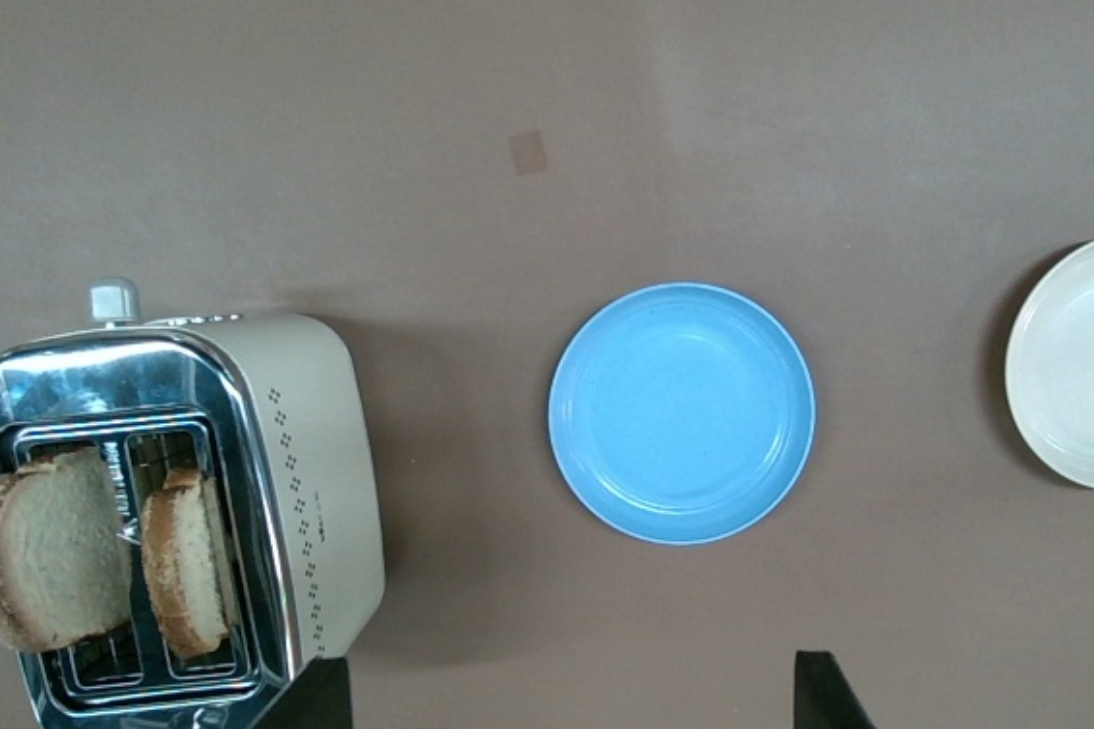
> Suppose someone pokes the toaster so it slides left in the picture; does it go away from the centre or toward the centre of the frame?
Away from the centre.
> Counting pixel columns from the left edge, does the toaster come before the middle column?
Yes.
